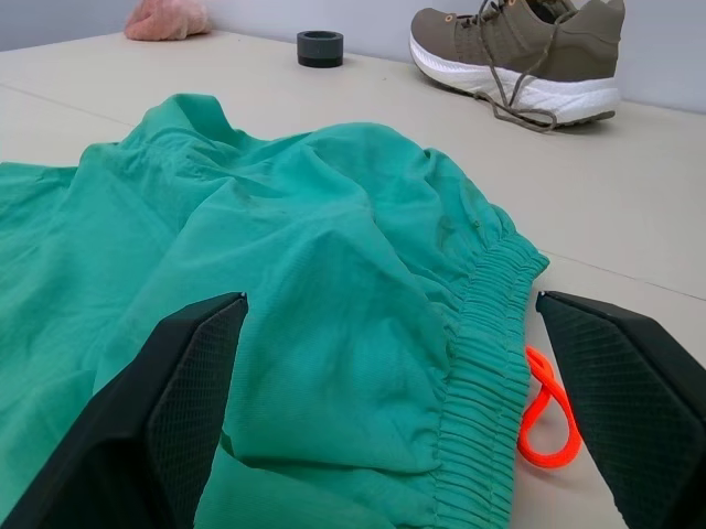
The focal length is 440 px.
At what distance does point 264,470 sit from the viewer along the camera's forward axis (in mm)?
120

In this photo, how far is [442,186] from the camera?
240 mm

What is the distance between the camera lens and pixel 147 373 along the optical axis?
0.065 m

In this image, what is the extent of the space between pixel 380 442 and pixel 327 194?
0.110m

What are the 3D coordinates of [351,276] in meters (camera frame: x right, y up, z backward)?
(0.002, -0.004, -0.147)

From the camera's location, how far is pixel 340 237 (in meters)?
0.146

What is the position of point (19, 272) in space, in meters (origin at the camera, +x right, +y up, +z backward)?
(-0.157, -0.004, -0.206)

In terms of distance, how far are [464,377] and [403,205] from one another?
0.104 meters

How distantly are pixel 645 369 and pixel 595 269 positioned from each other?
19.2cm

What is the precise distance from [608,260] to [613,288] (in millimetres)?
25

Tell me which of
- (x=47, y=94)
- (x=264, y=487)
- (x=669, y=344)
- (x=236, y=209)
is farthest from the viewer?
(x=47, y=94)

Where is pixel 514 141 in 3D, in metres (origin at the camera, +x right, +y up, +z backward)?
(0.149, 0.109, -0.382)

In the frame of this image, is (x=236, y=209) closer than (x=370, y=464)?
No

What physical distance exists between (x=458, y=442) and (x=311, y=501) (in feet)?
0.160

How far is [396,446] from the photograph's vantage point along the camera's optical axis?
5.15 inches

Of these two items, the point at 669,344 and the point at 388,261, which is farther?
the point at 388,261

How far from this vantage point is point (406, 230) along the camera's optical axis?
0.677ft

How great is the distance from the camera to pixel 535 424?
0.159 meters

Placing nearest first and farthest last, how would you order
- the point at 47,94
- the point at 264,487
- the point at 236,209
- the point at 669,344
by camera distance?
the point at 669,344, the point at 264,487, the point at 236,209, the point at 47,94

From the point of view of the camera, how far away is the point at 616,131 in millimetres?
409

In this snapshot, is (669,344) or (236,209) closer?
(669,344)

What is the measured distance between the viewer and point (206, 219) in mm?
169

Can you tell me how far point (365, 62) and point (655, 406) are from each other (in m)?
0.609
